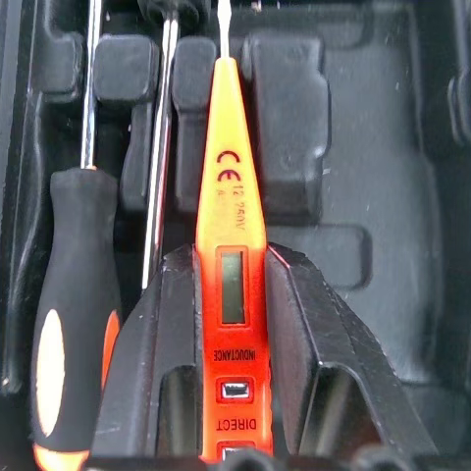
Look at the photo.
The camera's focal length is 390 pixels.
A gripper closing on the screwdriver handle needs an opening of about 2.0 centimetres.
End to end, the screwdriver handle spans about 7.5 centimetres.
distance from the screwdriver handle to the slim orange tester screwdriver is roughly 4.9 centimetres
In camera coordinates, the screwdriver handle has a depth of 10.4 centimetres.
Seen from the camera, the slim orange tester screwdriver lies at a depth of 9.2 centimetres.
